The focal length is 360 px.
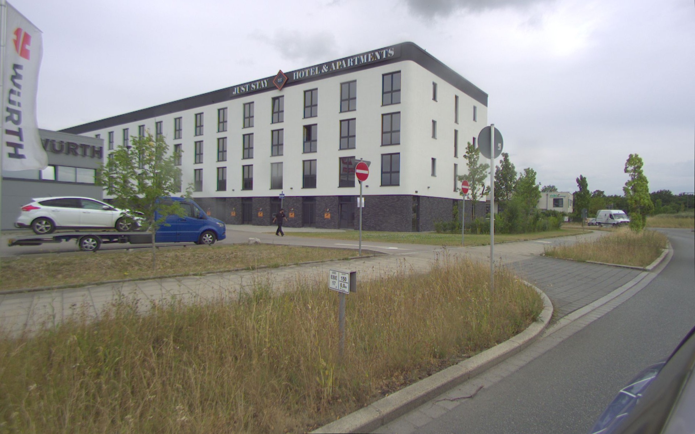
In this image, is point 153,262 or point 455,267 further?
point 153,262

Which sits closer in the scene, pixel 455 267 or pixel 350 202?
pixel 455 267

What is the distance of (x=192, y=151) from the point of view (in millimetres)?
42390

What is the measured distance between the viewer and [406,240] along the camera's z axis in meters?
17.8

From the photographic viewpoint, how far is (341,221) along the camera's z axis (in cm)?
3184

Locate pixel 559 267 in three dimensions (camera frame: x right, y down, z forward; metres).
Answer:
(5.84, 1.41, 9.67)

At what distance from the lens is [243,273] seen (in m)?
7.74

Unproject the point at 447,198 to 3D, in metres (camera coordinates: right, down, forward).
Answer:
(9.63, -1.29, 32.92)

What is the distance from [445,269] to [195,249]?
11303mm

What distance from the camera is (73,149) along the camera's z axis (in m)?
25.4

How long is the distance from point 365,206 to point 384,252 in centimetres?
1835

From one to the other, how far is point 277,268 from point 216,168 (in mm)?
34935

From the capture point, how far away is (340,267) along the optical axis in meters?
8.70

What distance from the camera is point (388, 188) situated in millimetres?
28955

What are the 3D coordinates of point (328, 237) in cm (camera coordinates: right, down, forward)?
(-84, 141, 2104)

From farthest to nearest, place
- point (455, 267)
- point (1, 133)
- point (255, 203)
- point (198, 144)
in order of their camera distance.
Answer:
point (198, 144)
point (255, 203)
point (1, 133)
point (455, 267)

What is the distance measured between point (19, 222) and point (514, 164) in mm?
32916

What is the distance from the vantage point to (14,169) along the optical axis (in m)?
9.16

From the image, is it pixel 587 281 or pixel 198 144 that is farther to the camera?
pixel 198 144

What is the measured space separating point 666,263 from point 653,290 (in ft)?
19.9

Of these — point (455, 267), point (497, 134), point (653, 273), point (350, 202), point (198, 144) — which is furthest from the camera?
point (198, 144)

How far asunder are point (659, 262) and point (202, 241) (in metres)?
17.1

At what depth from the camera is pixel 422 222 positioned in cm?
2966
